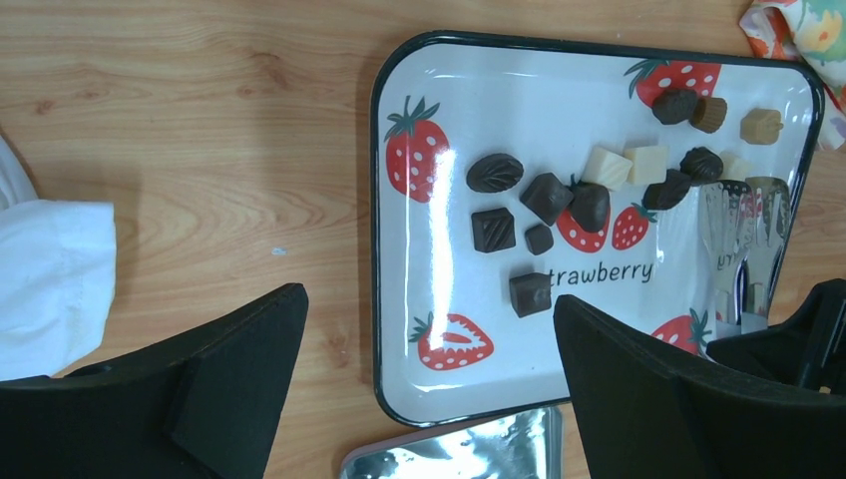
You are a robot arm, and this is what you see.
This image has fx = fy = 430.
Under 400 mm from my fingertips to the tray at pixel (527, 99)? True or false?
true
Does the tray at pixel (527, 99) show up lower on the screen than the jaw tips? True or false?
False.
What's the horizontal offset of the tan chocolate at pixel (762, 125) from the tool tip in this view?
Close to 246 mm right.
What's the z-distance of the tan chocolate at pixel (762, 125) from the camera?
Maybe 319 mm.
